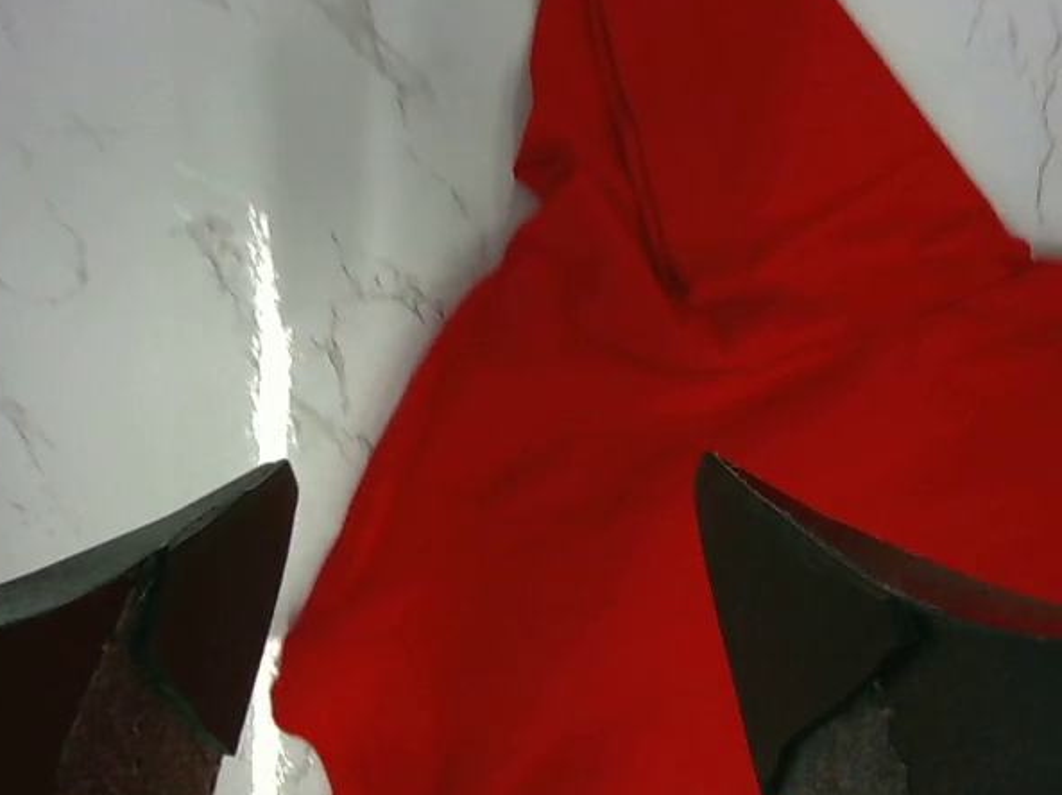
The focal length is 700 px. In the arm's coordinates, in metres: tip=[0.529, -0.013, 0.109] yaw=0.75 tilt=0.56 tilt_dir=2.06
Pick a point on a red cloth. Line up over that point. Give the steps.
Red cloth: pixel (762, 273)
Spot straight below the gripper: (454, 357)
Error right in the picture ≈ 0.100 m
Error up in the picture ≈ 0.025 m
Picture right, in the arm's axes = (cos(yaw), sin(yaw)) = (cos(0.75), sin(0.75)) = (0.732, 0.682)
Picture up, in the arm's axes = (-sin(yaw), cos(yaw)) = (-0.682, 0.732)
Move = error right * picture right + error up * picture up = 0.100 * (0.732, 0.682) + 0.025 * (-0.682, 0.732) = (0.056, 0.087) m
Goal = tip + move = (0.529, -0.013) + (0.056, 0.087) = (0.585, 0.074) m
Distance to move = sqrt(0.056^2 + 0.087^2) = 0.103 m
Lined up before the move (within 0.02 m)? 0.103 >= 0.02, so no
